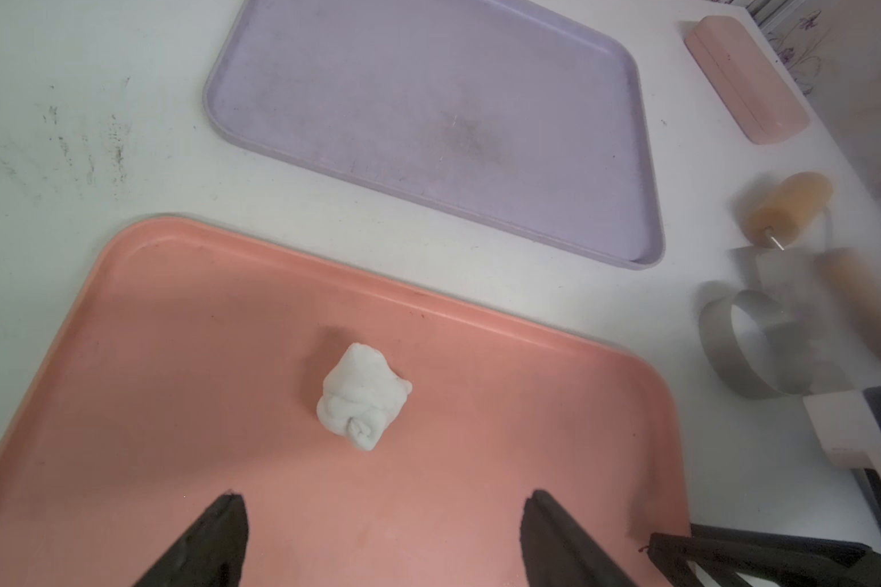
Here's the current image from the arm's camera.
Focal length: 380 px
[request] Left of the end effector or right of it, where's the pink tray at pixel (200, 370)?
[reply] left
[request] From this vantage point, how far off is the pink tray at pixel (200, 370) in centimetres?
[reply] 21.7 cm
